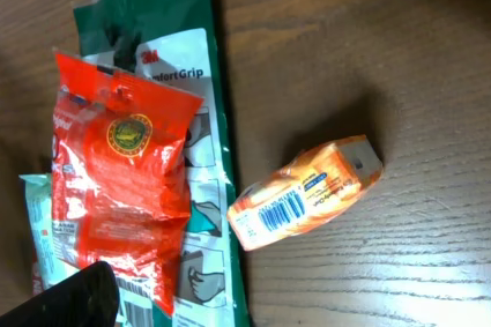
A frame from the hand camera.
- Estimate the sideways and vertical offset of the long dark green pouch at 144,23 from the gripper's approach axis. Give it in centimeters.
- Left: 10 centimeters / up: 4 centimeters.
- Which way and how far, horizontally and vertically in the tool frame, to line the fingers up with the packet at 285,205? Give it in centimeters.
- Left: 1 centimeter / down: 3 centimeters.
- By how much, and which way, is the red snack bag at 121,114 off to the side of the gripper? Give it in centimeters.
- Left: 11 centimeters.
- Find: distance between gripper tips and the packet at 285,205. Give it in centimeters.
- 8 centimeters.
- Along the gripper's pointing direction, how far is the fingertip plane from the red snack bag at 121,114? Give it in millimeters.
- 140 millimeters.
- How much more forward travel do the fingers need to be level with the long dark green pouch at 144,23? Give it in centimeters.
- 19 centimeters.
